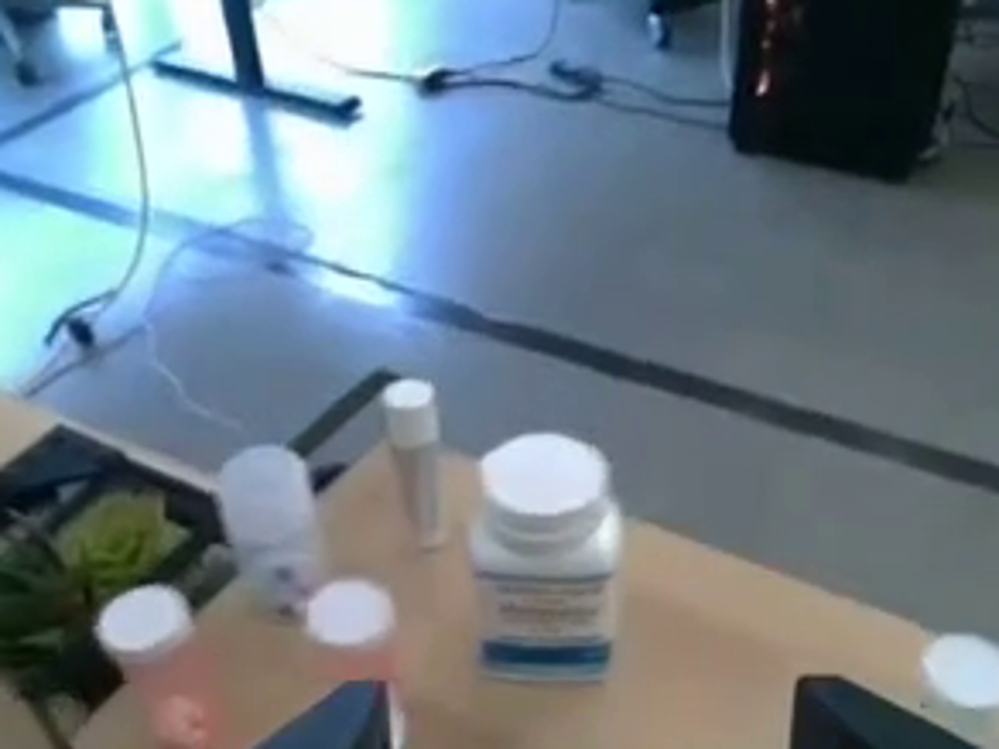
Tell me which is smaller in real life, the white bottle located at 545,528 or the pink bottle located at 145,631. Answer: The pink bottle
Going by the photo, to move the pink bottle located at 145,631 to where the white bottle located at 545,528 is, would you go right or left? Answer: Right
